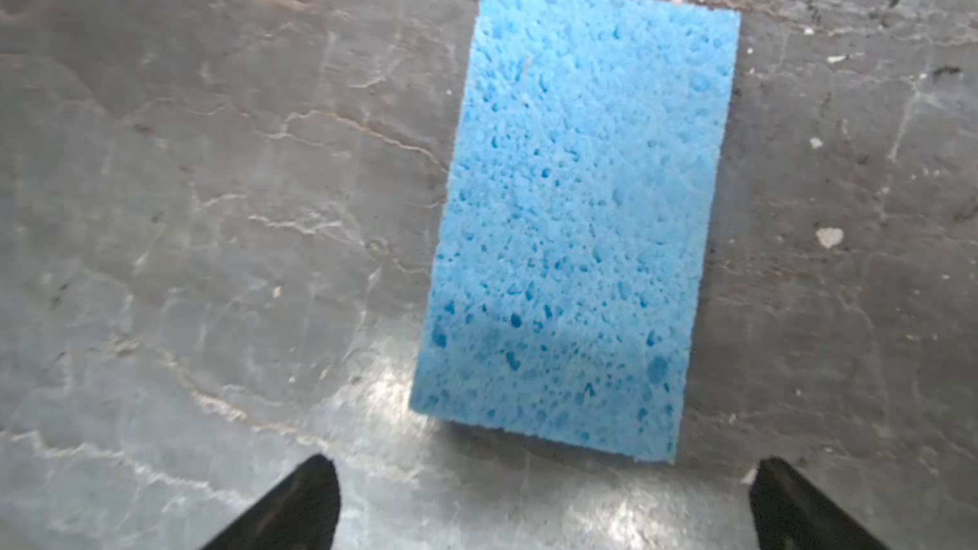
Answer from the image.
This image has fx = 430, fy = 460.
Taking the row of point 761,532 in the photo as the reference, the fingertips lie above it.
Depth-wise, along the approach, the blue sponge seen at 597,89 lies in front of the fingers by 6.3 centimetres.
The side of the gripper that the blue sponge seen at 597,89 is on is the right.
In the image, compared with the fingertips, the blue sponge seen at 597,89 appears higher.
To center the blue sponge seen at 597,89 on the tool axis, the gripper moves 1.2 centimetres right and 6.7 centimetres up.
